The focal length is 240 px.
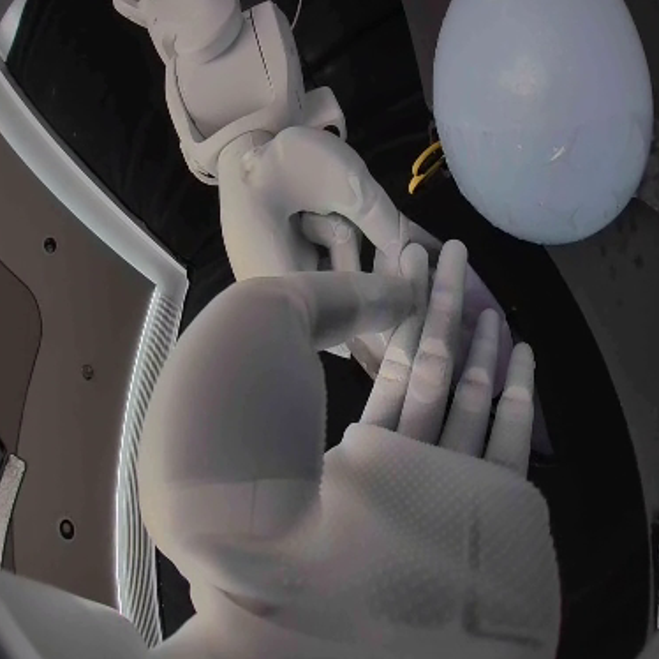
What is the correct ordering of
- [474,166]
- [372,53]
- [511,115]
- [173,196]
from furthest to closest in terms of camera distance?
[173,196] → [372,53] → [474,166] → [511,115]

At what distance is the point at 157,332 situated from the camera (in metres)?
1.35

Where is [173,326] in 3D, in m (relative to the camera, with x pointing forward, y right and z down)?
(1.476, -1.095, -0.005)

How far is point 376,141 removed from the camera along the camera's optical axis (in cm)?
96.7

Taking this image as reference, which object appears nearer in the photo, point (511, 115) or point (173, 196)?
point (511, 115)

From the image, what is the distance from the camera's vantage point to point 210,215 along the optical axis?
4.381 ft

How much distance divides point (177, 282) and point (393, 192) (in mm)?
1573

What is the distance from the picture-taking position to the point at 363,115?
3.123 feet

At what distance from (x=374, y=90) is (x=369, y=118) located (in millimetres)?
120

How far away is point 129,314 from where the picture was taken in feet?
3.85

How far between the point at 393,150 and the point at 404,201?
0.27 meters

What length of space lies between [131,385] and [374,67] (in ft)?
5.98

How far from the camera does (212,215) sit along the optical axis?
133.5cm

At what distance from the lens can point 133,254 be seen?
4.023 feet

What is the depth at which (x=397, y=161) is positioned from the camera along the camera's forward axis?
2.841ft

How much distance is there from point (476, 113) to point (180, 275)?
195.0 cm

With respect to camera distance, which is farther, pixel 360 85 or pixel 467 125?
pixel 360 85

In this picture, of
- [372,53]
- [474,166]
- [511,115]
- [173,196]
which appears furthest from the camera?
[173,196]

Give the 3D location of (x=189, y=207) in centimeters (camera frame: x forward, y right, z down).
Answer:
(127.1, -88.5, -60.0)

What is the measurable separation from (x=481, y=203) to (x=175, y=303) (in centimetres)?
185.1

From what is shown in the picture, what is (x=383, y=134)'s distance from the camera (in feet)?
3.10

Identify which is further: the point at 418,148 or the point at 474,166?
the point at 418,148

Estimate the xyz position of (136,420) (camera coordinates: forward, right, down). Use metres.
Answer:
(1.089, -1.116, 0.429)
